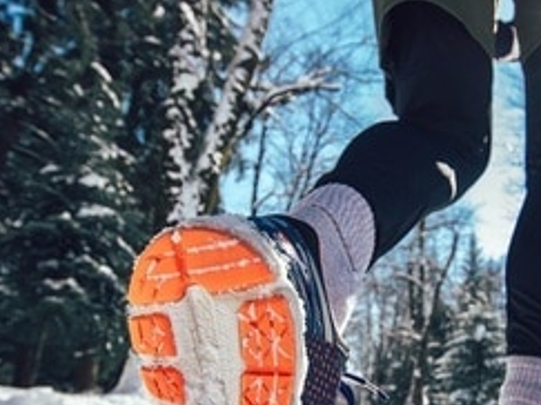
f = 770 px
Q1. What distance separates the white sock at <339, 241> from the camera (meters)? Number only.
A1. 0.657

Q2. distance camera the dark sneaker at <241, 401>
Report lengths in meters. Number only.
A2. 0.539

